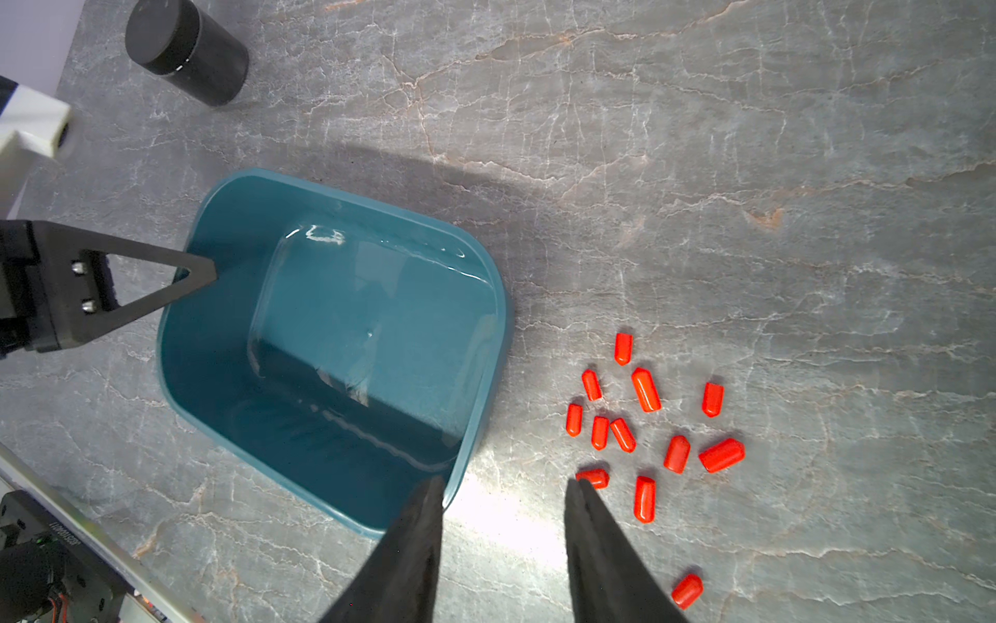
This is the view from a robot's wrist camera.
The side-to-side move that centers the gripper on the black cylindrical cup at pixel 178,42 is 266 millimetres left.
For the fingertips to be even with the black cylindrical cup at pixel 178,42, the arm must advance 278 millimetres.
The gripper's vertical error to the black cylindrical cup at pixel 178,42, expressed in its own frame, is 139 millimetres up.
